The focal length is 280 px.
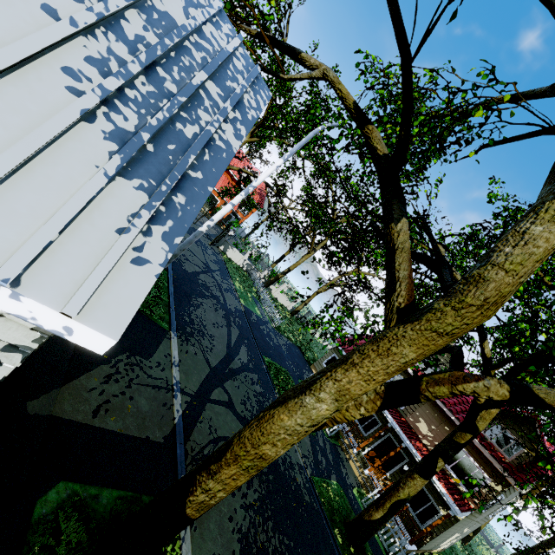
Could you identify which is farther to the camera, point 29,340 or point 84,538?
point 84,538

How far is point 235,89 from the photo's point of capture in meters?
4.22

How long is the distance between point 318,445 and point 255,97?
15.2 meters

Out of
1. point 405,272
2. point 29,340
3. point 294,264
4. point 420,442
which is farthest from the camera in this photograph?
point 294,264

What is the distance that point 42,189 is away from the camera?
2209 millimetres

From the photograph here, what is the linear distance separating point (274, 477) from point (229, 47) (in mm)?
11379

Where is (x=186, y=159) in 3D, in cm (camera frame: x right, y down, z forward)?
(-108, -141, 330)

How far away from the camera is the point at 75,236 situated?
7.73 feet

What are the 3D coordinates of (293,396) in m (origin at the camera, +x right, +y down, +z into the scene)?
(0.19, 1.43, 3.33)

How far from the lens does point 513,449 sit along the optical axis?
14.3 m

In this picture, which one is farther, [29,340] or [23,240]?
[29,340]

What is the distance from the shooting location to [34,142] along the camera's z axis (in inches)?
85.3

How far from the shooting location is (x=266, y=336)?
798 inches

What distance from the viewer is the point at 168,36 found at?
3.29m

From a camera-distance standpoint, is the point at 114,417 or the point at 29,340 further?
the point at 114,417

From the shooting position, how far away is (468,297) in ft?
9.67

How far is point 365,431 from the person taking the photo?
18609mm

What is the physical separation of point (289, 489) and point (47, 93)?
38.1ft

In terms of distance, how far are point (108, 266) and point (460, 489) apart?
1976 centimetres

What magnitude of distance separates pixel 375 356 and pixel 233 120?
3.79 metres

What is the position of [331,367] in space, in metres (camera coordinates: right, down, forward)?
(0.65, 1.08, 3.32)

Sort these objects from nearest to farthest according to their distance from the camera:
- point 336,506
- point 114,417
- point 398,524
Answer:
point 114,417, point 336,506, point 398,524

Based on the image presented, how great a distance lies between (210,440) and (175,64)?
862cm
